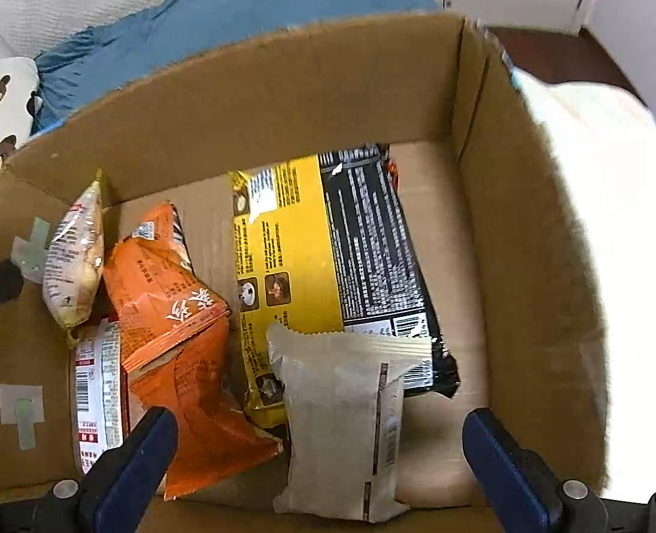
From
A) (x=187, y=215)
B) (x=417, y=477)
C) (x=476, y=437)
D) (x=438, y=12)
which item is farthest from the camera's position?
(x=187, y=215)

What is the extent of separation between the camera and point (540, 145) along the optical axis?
12.1 cm

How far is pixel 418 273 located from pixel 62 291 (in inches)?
8.82

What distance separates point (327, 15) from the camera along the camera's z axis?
2.622ft

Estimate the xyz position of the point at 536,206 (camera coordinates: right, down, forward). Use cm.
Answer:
(8.4, -2.6, 13.2)

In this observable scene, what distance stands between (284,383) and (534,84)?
0.289 meters

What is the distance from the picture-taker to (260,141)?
235 millimetres

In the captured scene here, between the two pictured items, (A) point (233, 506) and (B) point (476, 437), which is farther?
(A) point (233, 506)

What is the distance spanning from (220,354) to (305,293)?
0.064 m

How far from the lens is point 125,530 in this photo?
60 millimetres

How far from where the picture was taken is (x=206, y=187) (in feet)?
0.867

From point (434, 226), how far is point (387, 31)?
117 millimetres

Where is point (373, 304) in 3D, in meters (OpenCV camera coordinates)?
(0.023, 0.019, 0.181)

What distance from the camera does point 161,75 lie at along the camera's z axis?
0.171 m

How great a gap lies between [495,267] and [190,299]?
0.181 meters

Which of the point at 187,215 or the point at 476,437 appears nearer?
the point at 476,437

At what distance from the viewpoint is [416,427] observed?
0.188 m

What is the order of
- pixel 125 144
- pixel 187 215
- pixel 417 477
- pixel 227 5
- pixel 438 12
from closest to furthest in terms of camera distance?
pixel 438 12 < pixel 417 477 < pixel 125 144 < pixel 187 215 < pixel 227 5

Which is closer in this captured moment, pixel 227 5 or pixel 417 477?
pixel 417 477

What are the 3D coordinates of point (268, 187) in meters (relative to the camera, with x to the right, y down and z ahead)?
(-0.033, -0.045, 0.203)

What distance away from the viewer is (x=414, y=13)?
0.149m

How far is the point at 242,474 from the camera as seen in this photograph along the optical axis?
0.637ft

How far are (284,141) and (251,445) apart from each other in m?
0.189
